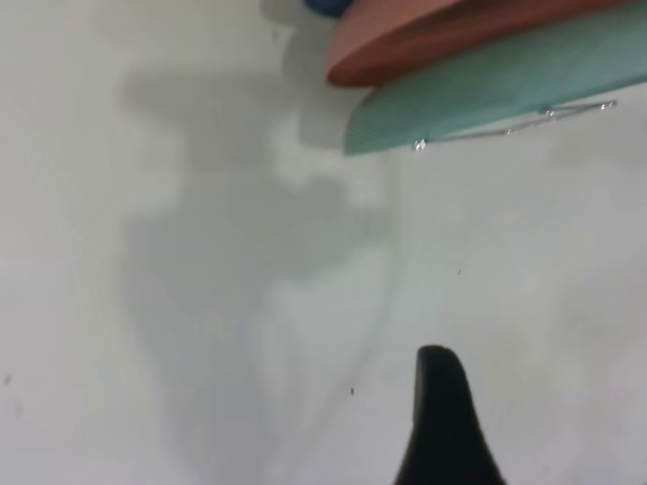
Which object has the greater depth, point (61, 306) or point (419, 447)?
Point (61, 306)
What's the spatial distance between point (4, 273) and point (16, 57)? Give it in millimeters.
128 mm
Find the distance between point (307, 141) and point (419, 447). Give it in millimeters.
309 mm
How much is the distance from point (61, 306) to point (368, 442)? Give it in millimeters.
218 mm
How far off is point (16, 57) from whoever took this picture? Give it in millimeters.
358 mm
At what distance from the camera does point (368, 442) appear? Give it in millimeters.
423 mm
